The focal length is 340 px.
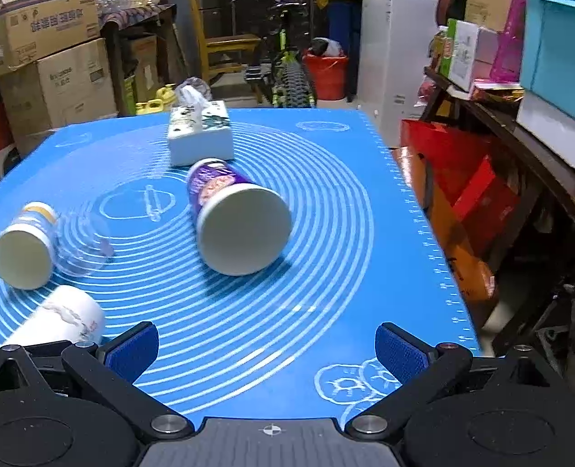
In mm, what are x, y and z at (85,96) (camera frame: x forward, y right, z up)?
(1023, -731, 516)

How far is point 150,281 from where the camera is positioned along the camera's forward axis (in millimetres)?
286

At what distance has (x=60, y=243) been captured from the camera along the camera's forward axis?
0.323 metres

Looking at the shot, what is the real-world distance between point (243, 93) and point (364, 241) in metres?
2.195

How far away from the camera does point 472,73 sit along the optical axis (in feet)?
2.583

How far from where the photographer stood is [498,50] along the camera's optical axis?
0.656 meters

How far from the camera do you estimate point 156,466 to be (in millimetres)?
42

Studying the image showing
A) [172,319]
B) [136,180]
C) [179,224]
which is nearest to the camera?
[172,319]

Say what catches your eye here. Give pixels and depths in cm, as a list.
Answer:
- purple cup (237, 213): 26.0 cm

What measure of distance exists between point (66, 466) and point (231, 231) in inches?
9.17

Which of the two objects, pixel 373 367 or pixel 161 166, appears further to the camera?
pixel 161 166

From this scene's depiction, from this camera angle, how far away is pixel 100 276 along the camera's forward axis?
28.7cm

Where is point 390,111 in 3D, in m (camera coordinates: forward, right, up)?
(1.437, 0.470, 0.555)

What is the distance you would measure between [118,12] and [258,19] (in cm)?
199.1

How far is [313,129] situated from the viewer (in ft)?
1.824

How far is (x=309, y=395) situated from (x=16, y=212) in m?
0.459

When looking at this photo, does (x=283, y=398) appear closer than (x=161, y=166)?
Yes

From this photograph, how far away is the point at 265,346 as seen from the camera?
0.238m
